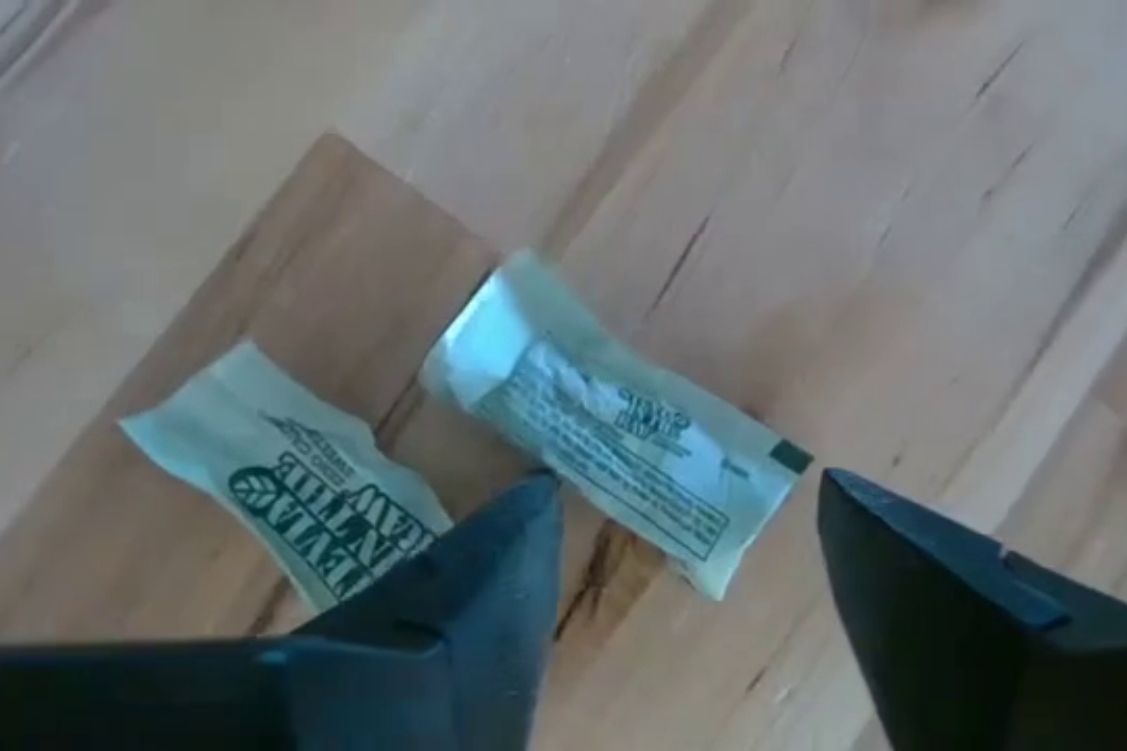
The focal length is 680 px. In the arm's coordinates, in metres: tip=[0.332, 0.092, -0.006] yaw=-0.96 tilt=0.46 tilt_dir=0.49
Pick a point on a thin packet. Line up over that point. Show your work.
Thin packet: pixel (668, 457)
Spot straight below the gripper: (699, 493)
Error right in the image ≈ -0.005 m
Error up in the image ≈ 0.005 m
Image right, in the arm's axes = (cos(yaw), sin(yaw)) = (cos(-0.96), sin(-0.96)) = (0.574, -0.819)
Image up, in the arm's axes = (-sin(yaw), cos(yaw)) = (0.819, 0.574)
Move = error right × image right + error up × image up = -0.005 × (0.574, -0.819) + 0.005 × (0.819, 0.574) = (0.001, 0.007) m
Goal = tip + move = (0.332, 0.092) + (0.001, 0.007) = (0.333, 0.099) m
Distance to move = √(0.001² + 0.007²) = 0.007 m
Already lined up (within 0.02 m)? 0.007 < 0.02, so yes
